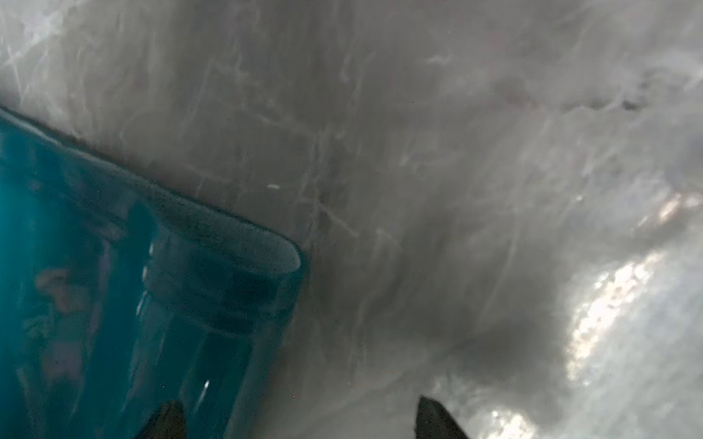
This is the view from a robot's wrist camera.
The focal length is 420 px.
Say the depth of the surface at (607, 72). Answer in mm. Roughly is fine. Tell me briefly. I'd say 94 millimeters.
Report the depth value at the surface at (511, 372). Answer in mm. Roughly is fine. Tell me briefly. Looks like 115 millimeters.
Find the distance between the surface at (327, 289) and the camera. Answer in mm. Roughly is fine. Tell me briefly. Approximately 123 millimeters.
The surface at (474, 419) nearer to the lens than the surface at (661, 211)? nope
